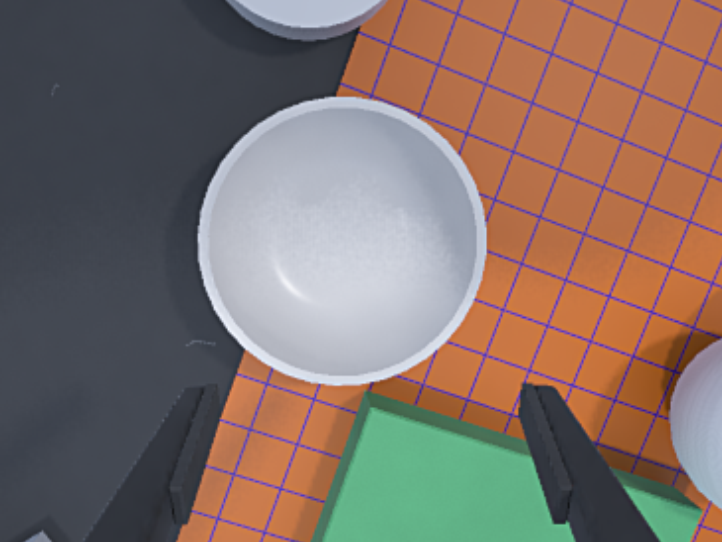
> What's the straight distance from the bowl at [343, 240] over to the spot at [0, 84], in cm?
12.2
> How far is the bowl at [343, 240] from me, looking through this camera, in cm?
23.3
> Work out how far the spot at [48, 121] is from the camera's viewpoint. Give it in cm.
22.6
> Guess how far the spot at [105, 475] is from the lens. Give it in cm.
24.3
